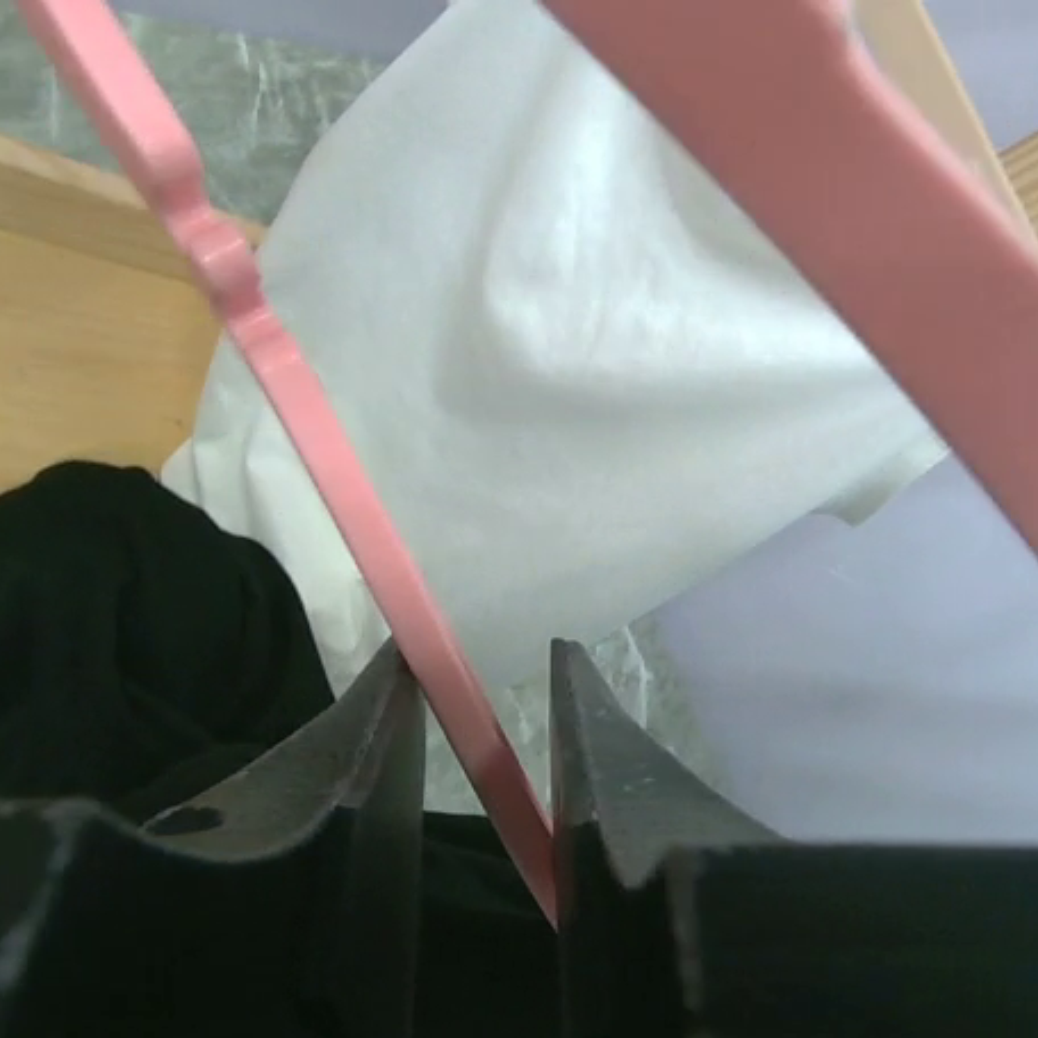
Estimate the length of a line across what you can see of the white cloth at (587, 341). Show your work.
Actual size ≈ 20.6 cm
Edge pixels: (418, 42), (715, 567)
Apparent size = √((715 − 418)² + (567 − 42)²) = 603 px
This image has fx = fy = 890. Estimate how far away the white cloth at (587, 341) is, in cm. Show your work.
Distance = focal length × actual size / apparent size = 890 × 20.6 / 603 = 30.4 cm
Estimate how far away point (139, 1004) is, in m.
0.049
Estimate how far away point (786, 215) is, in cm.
9.1
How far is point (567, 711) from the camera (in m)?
0.113
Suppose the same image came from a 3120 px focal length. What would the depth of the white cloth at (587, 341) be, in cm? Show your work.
Distance = focal length × actual size / apparent size = 3120 × 20.6 / 603 = 106.6 cm
